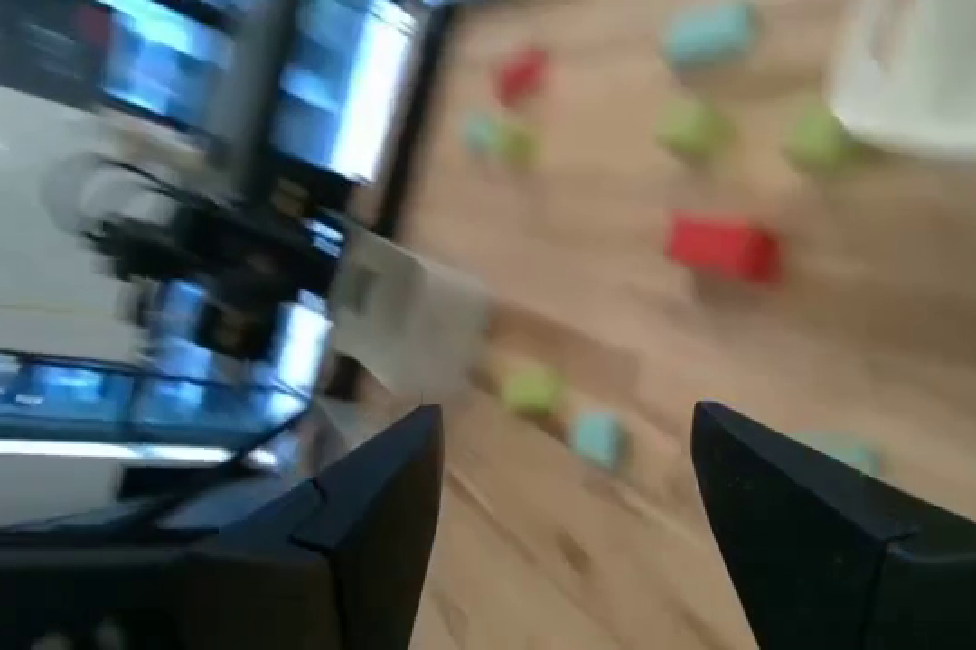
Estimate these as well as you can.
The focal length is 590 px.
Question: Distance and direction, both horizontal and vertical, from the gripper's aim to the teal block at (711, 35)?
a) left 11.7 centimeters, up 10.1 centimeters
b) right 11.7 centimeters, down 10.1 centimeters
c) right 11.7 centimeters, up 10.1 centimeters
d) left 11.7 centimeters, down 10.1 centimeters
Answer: c

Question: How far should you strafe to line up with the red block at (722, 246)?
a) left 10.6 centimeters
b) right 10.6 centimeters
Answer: b

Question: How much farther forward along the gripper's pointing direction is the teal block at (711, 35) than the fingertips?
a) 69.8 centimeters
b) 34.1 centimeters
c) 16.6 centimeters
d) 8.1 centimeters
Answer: b

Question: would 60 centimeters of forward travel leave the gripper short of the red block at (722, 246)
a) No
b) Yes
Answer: a

